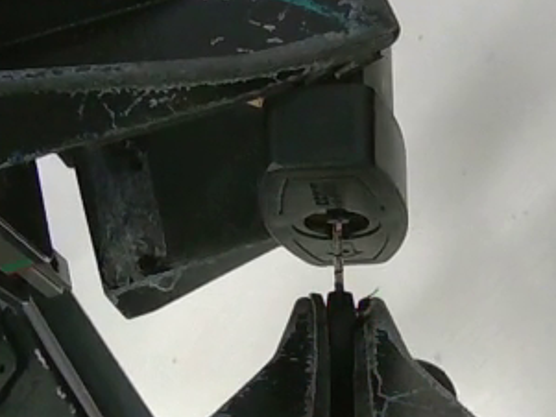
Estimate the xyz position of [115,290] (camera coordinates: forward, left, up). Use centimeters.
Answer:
(18.3, 4.0, -2.0)

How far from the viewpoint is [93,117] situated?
0.122 meters

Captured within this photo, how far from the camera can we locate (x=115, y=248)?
18.7 centimetres

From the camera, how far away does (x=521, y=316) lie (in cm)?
32.4

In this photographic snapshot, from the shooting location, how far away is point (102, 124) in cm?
12.4

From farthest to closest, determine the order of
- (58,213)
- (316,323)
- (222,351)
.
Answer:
1. (58,213)
2. (222,351)
3. (316,323)

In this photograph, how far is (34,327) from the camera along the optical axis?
1.658 ft

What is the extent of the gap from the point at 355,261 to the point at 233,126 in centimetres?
5.1

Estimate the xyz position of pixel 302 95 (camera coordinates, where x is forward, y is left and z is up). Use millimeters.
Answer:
(130, -5, 20)

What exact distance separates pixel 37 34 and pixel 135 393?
1.158ft

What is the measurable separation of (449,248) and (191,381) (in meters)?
0.174

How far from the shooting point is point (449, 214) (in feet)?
1.168

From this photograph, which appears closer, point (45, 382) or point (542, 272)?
point (542, 272)

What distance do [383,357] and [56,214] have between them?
45.3cm

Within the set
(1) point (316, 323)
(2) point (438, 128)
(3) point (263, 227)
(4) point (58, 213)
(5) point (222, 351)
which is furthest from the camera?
(4) point (58, 213)

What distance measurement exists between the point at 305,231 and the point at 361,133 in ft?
0.105

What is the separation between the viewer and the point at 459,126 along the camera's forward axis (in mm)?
364

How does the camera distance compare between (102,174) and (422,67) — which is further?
(422,67)

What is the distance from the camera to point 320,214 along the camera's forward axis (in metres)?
0.145

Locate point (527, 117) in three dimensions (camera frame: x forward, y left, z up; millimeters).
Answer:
(344, -122, 45)

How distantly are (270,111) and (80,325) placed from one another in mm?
392

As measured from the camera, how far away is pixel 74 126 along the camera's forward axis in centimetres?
12.2

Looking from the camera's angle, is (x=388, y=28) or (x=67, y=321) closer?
(x=388, y=28)
